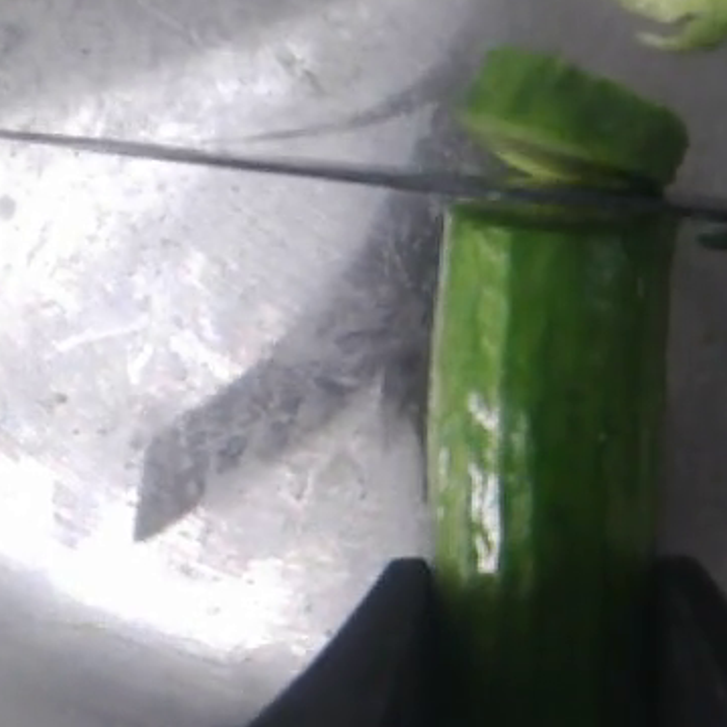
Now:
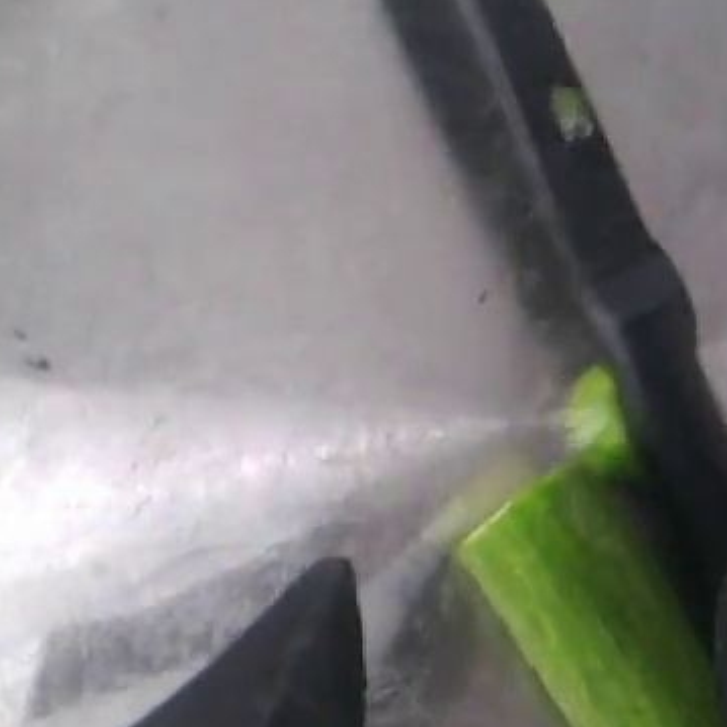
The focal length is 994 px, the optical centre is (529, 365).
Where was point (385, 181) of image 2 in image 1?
out of view
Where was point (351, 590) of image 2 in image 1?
on the gripper
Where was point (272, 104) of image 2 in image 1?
out of view
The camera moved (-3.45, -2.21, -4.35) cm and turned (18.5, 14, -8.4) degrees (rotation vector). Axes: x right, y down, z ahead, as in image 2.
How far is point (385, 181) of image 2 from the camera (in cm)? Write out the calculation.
Match in image 1: out of view, so can't triangulate
Depth by eye ≈ 17.3 cm
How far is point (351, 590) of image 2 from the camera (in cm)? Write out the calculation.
Match in image 1: it moves with the camera, so can't triangulate
Depth by eye ≈ 10.9 cm
